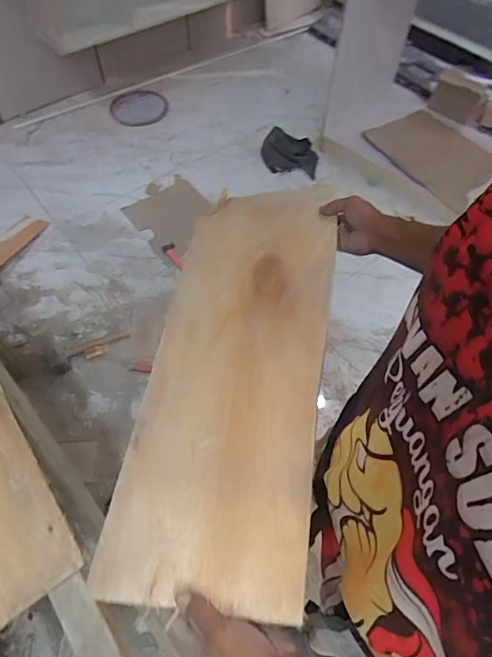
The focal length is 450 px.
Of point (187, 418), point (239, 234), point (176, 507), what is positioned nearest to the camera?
point (176, 507)

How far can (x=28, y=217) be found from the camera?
1837 mm

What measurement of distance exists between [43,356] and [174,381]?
106.8cm

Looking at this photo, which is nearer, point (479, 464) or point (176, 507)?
point (479, 464)

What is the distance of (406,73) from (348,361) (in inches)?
65.41

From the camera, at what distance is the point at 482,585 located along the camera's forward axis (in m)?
0.216

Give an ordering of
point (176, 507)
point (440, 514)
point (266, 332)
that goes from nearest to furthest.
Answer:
point (440, 514), point (176, 507), point (266, 332)

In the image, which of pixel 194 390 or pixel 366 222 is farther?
pixel 366 222

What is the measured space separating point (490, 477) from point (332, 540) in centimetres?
37.9

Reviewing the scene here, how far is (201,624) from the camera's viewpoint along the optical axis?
0.414 metres

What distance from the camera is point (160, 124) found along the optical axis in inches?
83.45

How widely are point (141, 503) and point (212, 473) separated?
85 mm

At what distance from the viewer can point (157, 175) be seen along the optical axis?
6.465 feet

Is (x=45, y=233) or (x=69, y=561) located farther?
(x=45, y=233)

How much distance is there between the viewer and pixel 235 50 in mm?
2307

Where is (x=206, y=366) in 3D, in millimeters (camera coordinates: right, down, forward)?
(-52, 50, 595)

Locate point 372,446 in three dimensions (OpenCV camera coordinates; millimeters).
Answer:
(105, 98, 372)

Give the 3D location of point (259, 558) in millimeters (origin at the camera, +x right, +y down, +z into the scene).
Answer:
(14, 227, 445)

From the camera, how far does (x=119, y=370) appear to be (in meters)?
1.482

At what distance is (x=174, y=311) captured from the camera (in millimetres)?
668

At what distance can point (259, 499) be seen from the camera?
1.562 feet

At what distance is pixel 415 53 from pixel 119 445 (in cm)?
231.7

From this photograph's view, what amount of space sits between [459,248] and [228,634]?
36.5 centimetres
